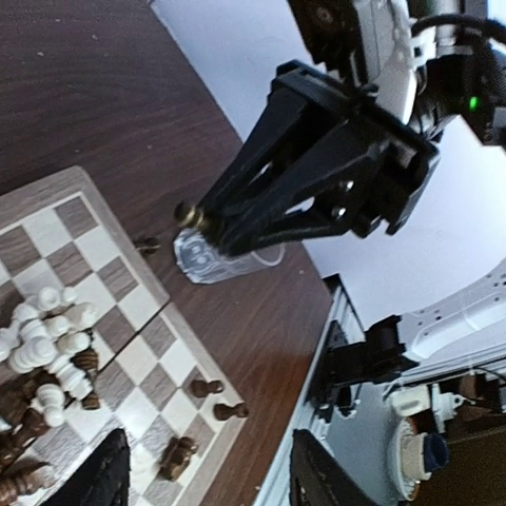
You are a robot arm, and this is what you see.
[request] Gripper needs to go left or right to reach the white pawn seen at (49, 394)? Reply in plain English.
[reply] The side of the gripper that the white pawn seen at (49, 394) is on is the left.
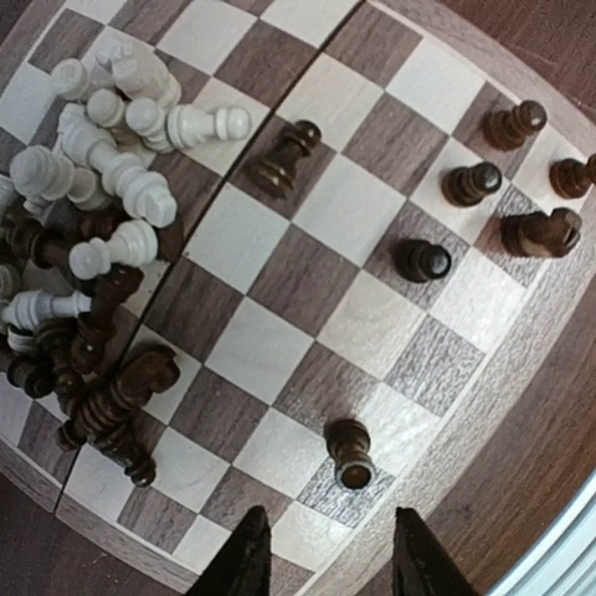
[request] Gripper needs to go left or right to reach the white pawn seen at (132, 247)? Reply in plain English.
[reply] The side of the gripper that the white pawn seen at (132, 247) is on is the left.
